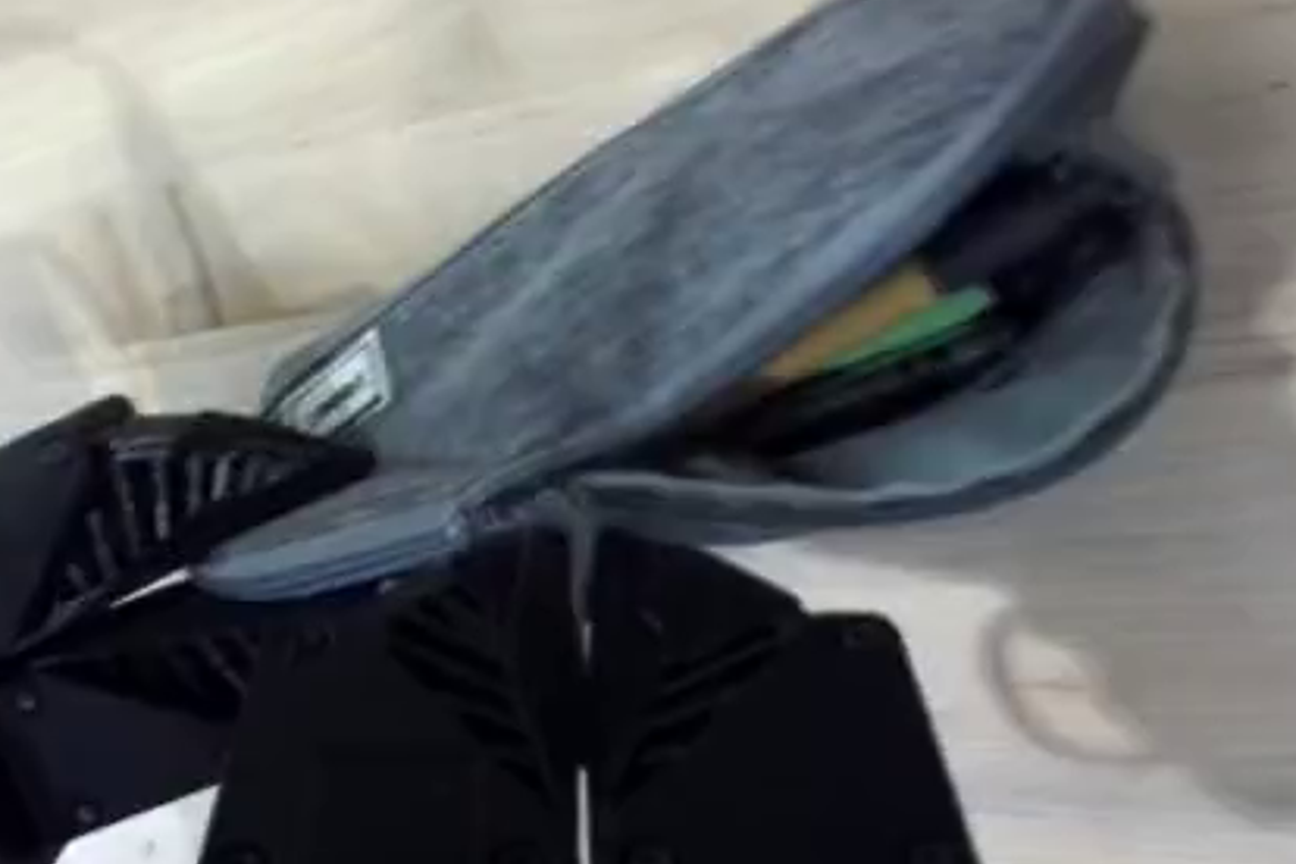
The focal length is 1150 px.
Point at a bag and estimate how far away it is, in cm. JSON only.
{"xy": [549, 358], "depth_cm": 23.3}
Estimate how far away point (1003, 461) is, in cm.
21.7
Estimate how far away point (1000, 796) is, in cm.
30.4
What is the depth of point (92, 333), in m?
0.378
